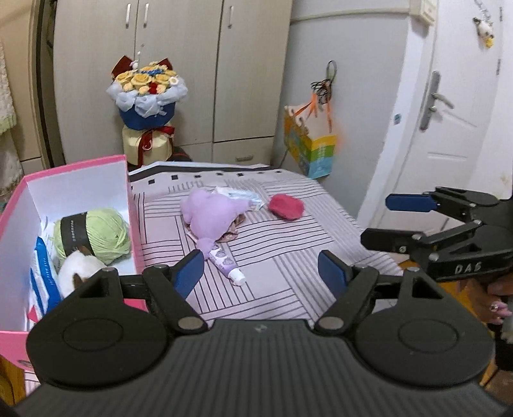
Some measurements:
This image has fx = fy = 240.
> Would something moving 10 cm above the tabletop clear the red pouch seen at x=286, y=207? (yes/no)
yes
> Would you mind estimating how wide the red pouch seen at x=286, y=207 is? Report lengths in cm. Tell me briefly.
About 4.1 cm across.
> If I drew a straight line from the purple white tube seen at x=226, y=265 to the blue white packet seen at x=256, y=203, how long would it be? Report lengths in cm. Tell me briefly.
About 15.1 cm.
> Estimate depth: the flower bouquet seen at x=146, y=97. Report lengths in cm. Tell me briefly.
Close to 60.9 cm.
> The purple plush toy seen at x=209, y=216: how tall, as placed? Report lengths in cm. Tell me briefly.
Its top is 6.4 cm up.
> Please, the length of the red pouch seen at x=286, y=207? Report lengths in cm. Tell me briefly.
It's about 6.3 cm long.
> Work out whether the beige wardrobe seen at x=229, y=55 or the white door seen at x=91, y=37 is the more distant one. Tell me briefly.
The beige wardrobe sits farther back.
